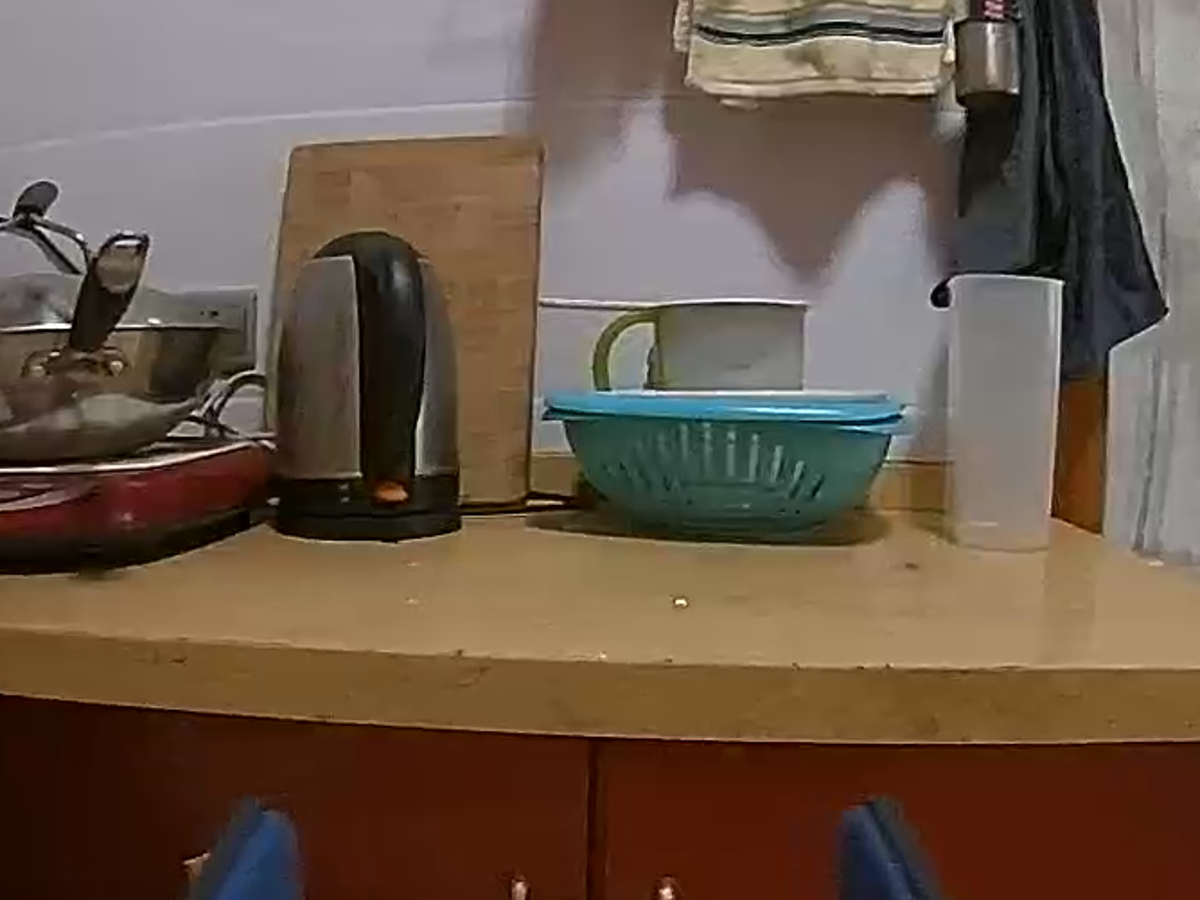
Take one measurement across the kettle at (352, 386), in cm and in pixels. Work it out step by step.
Real size ~ 13.8 cm
Edge pixels: (277, 386), (455, 386)
Size in pixels = 455 - 277 = 178 px
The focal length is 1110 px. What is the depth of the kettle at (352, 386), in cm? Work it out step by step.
Distance from the camera = focal length * real size / size in pixels = 1110 * 13.8 / 178 = 86.1 cm
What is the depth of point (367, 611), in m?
0.596
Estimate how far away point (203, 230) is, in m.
1.075
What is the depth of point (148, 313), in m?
0.776
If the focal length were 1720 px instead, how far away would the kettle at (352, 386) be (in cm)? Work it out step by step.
Distance from the camera = focal length * real size / size in pixels = 1720 * 13.8 / 178 = 133.3 cm
